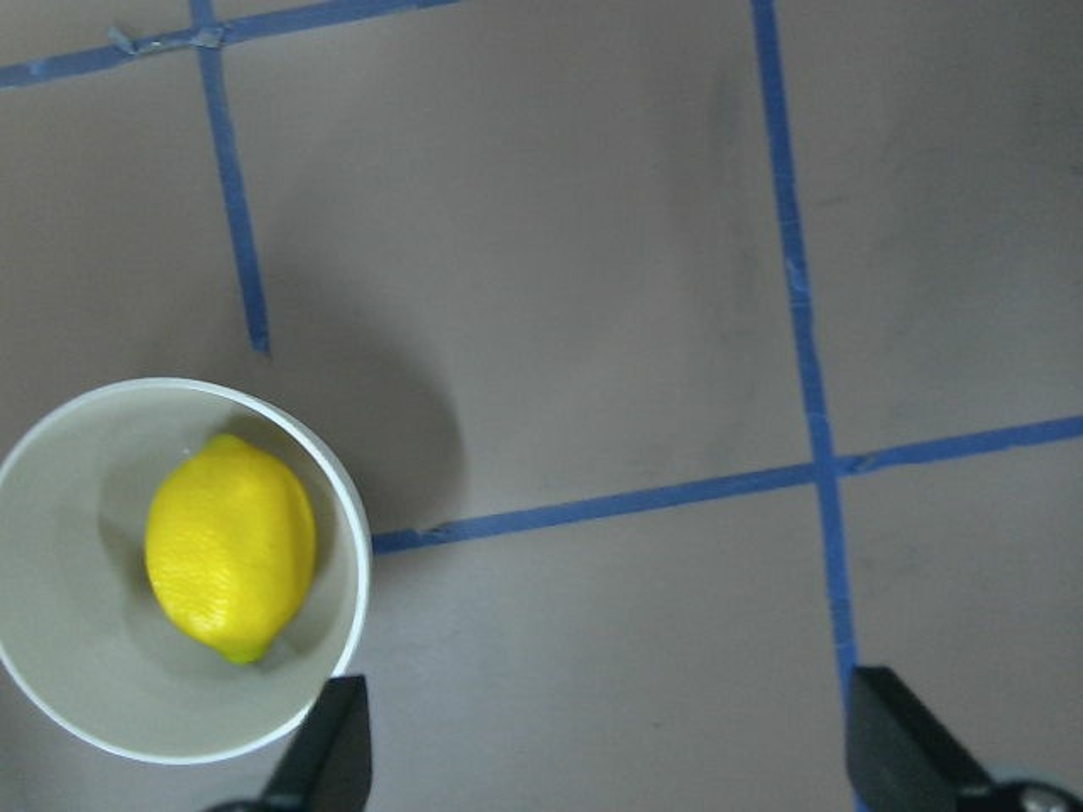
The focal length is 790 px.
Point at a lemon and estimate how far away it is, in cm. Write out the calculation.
Location: (230, 525)
Endpoints: (180, 628), (281, 461)
Size in the image = √((281 − 180)² + (628 − 461)²) = 195 px
True size ≈ 7.7 cm
Distance from the camera = focal length × true size / size in the image = 790 × 7.7 / 195 = 31.2 cm
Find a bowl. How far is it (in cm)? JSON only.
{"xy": [92, 650], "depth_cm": 33.1}
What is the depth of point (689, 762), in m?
0.38
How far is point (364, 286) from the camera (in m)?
0.36
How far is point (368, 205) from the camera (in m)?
0.35
